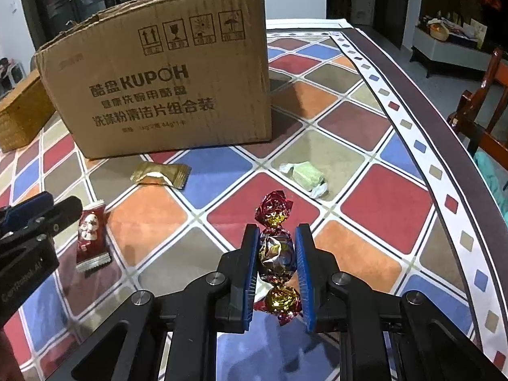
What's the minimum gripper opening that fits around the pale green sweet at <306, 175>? 20 mm
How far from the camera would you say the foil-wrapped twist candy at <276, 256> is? 100 mm
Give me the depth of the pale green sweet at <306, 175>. 201 mm
